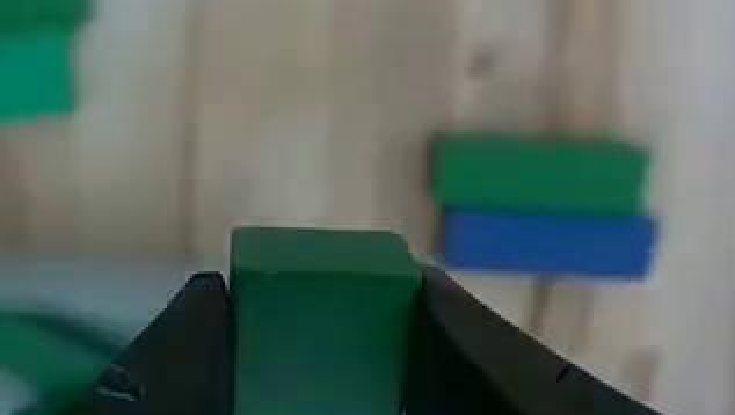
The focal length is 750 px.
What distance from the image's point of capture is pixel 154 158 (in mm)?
265

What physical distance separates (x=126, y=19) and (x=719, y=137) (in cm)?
21.6

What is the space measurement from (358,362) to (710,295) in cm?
24.7

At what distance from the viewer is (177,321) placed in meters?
0.09

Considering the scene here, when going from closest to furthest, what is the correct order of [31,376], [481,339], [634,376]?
[481,339] < [31,376] < [634,376]

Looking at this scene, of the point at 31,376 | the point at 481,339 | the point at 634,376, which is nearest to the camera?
the point at 481,339

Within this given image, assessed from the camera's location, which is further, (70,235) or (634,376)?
(634,376)

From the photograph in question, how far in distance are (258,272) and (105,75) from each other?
189 millimetres

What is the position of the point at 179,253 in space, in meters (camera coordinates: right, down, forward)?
(-0.070, 0.017, 0.275)

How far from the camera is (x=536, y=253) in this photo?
0.28 metres

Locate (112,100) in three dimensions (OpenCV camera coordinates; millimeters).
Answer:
(-90, -38, 258)

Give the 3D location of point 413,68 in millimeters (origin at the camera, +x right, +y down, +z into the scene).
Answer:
(15, -49, 269)

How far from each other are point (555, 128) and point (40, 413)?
0.22 metres

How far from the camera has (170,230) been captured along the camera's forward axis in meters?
0.27

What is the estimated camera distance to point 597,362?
309mm

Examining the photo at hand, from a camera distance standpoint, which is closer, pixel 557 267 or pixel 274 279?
pixel 274 279

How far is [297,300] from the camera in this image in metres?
0.09

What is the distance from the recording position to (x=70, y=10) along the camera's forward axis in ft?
0.77

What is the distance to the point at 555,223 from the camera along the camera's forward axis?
10.83 inches

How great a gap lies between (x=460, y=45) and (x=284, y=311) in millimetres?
194

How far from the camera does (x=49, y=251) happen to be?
26.8cm

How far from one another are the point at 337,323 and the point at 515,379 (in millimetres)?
26

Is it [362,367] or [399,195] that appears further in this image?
[399,195]
